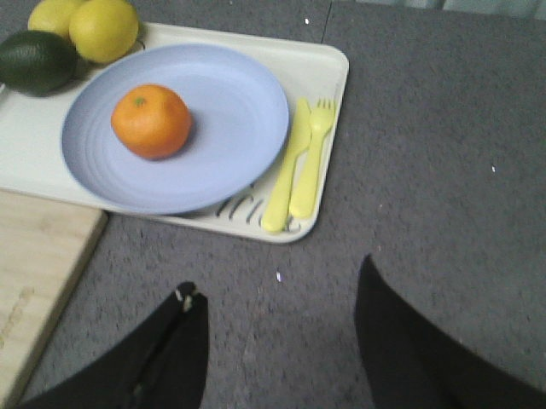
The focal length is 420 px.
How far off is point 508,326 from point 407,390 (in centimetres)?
31.3

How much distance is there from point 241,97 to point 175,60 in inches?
3.85

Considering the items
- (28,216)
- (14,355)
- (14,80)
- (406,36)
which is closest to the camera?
(14,355)

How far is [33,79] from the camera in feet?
1.50

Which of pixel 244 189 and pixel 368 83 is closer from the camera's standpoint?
pixel 244 189

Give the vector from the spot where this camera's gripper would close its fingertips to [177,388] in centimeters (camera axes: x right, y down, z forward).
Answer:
(-2.3, 0.9, -2.7)

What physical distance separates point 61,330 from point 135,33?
1.110 feet

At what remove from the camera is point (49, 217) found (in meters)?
0.39

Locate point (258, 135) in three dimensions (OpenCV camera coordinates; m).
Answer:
(-0.012, -0.062, 0.439)

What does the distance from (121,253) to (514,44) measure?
502 millimetres

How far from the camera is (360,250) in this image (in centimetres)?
37.3

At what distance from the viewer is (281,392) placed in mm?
315

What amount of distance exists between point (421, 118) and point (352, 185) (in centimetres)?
11.7

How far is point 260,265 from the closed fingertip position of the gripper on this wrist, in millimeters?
254

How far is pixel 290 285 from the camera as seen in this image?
35.7cm

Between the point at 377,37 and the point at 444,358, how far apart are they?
50.9cm

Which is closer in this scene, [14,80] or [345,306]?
[345,306]

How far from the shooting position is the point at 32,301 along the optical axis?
1.133ft

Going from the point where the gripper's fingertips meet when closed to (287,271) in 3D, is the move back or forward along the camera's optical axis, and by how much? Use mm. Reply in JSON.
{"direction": "forward", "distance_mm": 248}

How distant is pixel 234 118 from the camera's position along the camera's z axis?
0.46m

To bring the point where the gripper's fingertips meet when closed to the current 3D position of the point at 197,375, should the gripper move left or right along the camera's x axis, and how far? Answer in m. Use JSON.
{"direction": "left", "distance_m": 0.021}

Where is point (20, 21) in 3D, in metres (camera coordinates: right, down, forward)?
(-0.332, -0.229, 0.561)

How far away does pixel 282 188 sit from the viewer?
39.9cm

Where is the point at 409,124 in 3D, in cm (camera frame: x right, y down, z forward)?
(14.7, -7.4, 44.8)

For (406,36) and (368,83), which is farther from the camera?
(406,36)

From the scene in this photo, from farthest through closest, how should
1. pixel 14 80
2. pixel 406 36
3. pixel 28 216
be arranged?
pixel 406 36, pixel 14 80, pixel 28 216

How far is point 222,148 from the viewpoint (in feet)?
1.43
